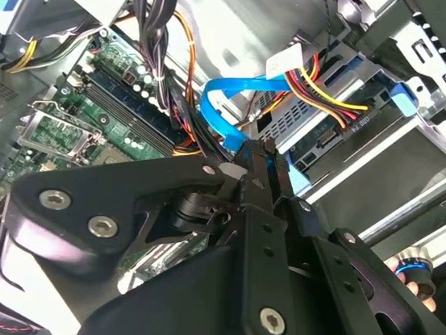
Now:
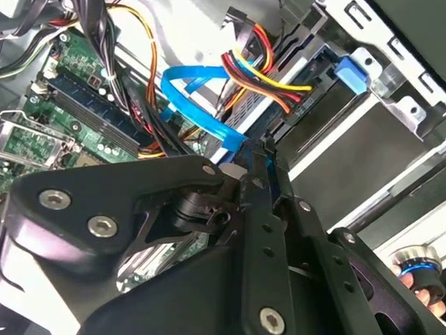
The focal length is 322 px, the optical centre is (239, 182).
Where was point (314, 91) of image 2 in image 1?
[372, 111]
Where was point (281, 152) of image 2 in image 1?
[329, 161]
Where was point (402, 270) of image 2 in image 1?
[397, 269]
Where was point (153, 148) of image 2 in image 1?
[185, 146]
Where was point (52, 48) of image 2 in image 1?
[92, 43]
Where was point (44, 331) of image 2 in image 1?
hidden
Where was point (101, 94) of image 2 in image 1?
[135, 90]
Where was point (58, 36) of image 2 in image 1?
[98, 32]
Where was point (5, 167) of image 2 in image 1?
[27, 155]
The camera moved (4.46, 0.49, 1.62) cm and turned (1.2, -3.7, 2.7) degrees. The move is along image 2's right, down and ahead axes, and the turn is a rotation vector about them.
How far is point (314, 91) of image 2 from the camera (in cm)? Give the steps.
In image 1: (372, 111)
Lens distortion: small
Without the rotation = (372, 111) rotated by (-1.2, 3.7, -2.7) degrees = (393, 109)
Parallax in x = 393 − 314 = 79 px
Pixels from centre = 393 − 239 = 154 px
Depth = (focal length × move right − pixels from centre × move ahead) ÷ parallax = (322 × 4.46 − 154 × 1.62) ÷ 79 = (1436.12 − 249.48) ÷ 79 = 1186.64 ÷ 79 = 15.0 cm
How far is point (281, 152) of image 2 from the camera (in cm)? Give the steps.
In image 1: (329, 161)
Lens distortion: small
Without the rotation = (329, 161) rotated by (-1.2, 3.7, -2.7) degrees = (351, 163)
Parallax in x = 351 − 281 = 70 px
Pixels from centre = 351 − 239 = 112 px
Depth = (focal length × move right − pixels from centre × move ahead) ÷ parallax = (322 × 4.46 − 112 × 1.62) ÷ 70 = (1436.12 − 181.44) ÷ 70 = 1254.68 ÷ 70 = 17.9 cm
